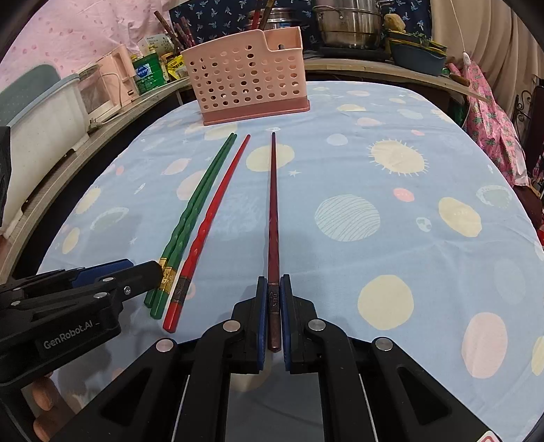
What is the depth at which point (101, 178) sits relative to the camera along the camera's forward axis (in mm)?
314

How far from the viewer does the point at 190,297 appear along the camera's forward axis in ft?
0.438

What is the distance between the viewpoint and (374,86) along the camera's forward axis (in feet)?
1.316

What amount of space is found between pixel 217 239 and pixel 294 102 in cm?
25.8

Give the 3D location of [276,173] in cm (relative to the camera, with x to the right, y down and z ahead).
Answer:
(0.5, -4.6, 20.6)

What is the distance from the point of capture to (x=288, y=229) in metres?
0.158

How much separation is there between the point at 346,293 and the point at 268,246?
0.062 meters

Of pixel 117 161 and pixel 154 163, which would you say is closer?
pixel 154 163

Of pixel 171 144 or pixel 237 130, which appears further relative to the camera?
pixel 171 144

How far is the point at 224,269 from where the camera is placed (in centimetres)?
14.4

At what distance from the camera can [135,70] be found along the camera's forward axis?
0.565 m

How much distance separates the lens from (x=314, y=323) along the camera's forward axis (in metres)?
0.077

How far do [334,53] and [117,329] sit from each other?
938 mm

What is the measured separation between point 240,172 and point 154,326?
0.164 metres

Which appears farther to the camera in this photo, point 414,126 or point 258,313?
point 414,126

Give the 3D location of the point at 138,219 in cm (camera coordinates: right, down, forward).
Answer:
(-14.5, -0.3, 20.3)

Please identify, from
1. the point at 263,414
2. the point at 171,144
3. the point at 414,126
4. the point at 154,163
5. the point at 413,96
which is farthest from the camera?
the point at 413,96

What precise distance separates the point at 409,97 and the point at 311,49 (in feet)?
2.943

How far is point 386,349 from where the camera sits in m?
0.058

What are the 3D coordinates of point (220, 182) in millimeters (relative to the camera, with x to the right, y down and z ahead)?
(-52, -38, 212)

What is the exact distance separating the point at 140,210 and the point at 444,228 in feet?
0.967

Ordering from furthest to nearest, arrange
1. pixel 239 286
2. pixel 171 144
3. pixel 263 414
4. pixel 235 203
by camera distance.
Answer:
1. pixel 171 144
2. pixel 235 203
3. pixel 239 286
4. pixel 263 414

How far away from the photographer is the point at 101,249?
0.184 metres
